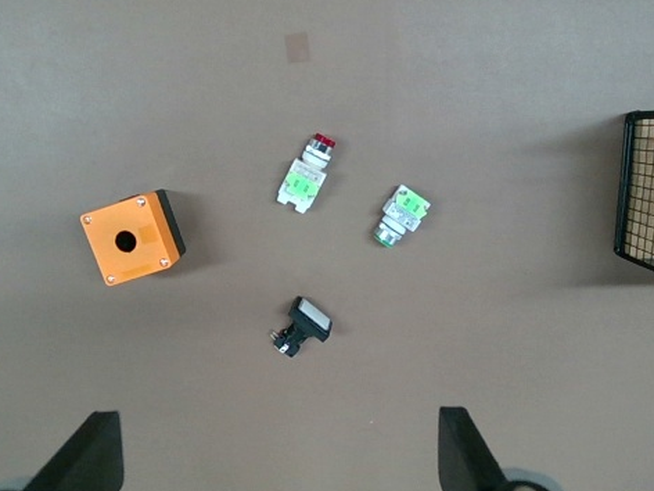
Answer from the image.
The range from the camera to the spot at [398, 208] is 22in.
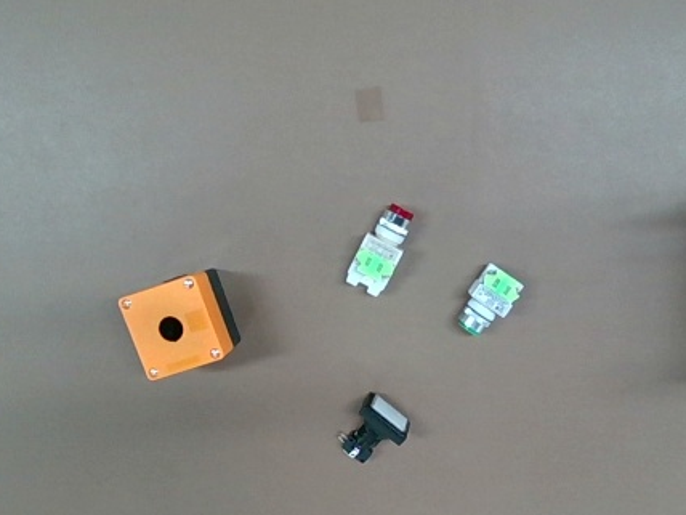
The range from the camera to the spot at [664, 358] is 22in.
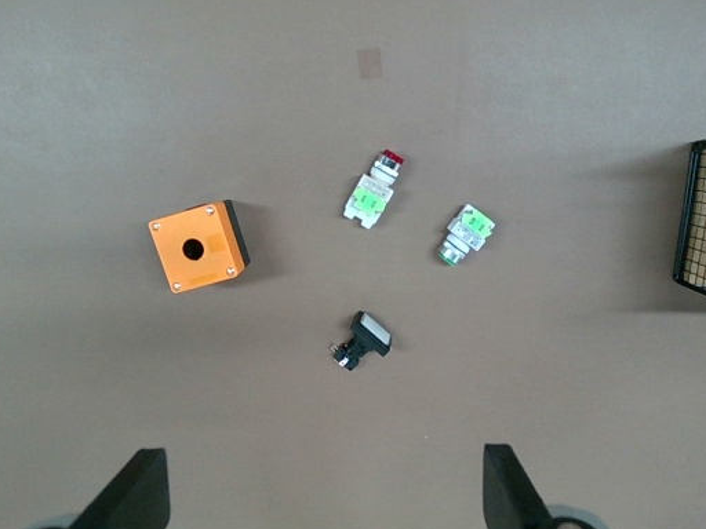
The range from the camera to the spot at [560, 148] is 22in.
